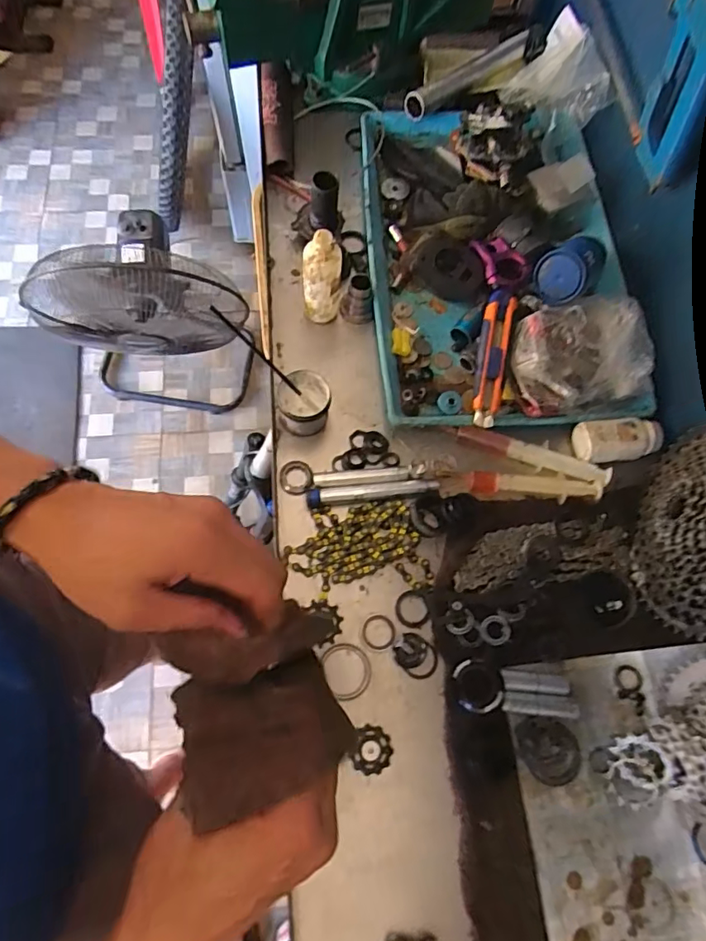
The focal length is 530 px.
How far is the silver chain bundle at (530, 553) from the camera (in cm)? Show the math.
Opposite edges: (459, 567), (630, 544)
Real size ~ 17.2 cm
Apparent size = sqrt((630 - 459)**2 + (567 - 544)**2) = 173 px
Depth = focal length * real size / apparent size = 530 * 17.2 / 173 = 52.7 cm
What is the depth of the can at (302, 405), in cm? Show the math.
Opposite edges: (303, 369), (303, 437)
Real size ~ 7.0 cm
Apparent size = 437 - 369 = 68 px
Depth = focal length * real size / apparent size = 530 * 7.0 / 68 = 54.6 cm
